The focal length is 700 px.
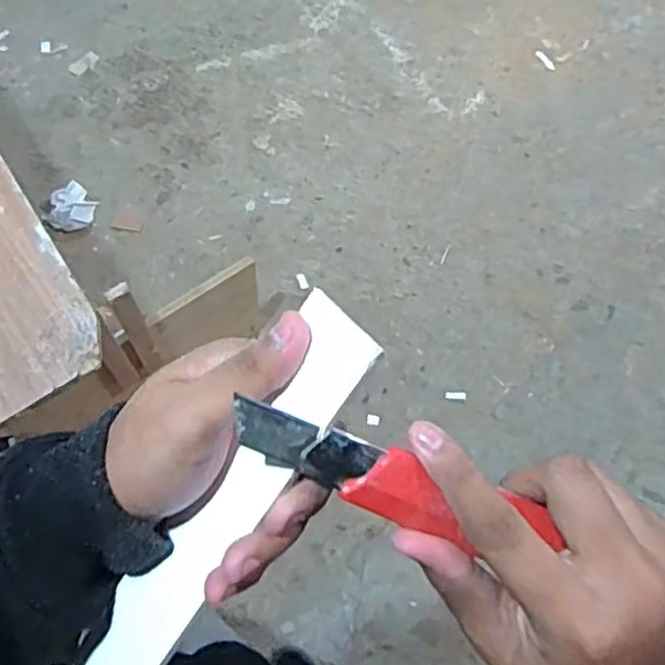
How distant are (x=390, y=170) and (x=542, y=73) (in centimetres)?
57.5

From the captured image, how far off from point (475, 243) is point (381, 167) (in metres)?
0.328

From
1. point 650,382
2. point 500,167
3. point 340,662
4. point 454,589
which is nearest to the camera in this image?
point 454,589

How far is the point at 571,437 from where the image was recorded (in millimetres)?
1582

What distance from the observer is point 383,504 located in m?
0.276

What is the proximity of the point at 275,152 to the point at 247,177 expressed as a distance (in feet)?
0.353

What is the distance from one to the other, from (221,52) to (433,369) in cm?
110.0

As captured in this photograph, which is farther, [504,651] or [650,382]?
[650,382]

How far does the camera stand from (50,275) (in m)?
0.863

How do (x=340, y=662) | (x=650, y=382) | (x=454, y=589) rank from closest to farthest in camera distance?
(x=454, y=589) → (x=340, y=662) → (x=650, y=382)

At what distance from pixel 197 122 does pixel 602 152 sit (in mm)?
1090

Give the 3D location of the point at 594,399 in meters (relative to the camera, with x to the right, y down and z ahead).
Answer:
(0.566, 0.139, 1.626)

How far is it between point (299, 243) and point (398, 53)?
0.711 m

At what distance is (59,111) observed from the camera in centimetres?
188.5

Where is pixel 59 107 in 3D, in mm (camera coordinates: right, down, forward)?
(-792, -651, 1891)

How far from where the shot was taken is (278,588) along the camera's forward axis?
1.471m

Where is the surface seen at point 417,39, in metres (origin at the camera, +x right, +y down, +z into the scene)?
(0.249, -0.886, 2.063)

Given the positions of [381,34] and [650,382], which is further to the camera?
[381,34]

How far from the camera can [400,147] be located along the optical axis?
1.898 metres

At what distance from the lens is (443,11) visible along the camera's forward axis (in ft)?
6.927

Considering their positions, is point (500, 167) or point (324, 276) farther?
point (500, 167)

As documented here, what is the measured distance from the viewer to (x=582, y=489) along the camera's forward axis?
281mm

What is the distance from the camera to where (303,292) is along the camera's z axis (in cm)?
169.2
